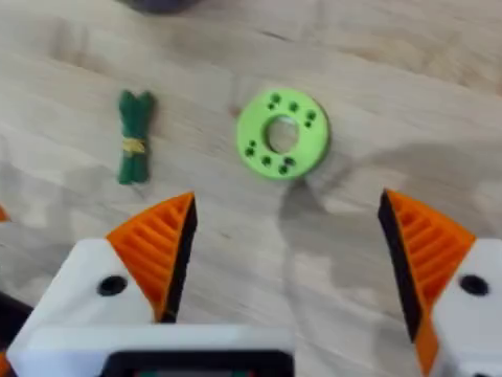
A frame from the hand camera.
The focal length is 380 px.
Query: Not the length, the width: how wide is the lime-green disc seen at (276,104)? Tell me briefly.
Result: The real-world width of the lime-green disc seen at (276,104) is close to 8.8 centimeters.
